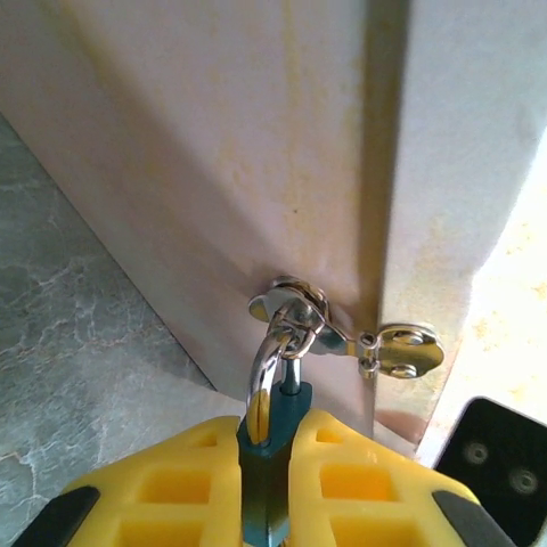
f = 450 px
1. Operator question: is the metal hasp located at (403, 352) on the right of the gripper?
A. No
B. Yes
B
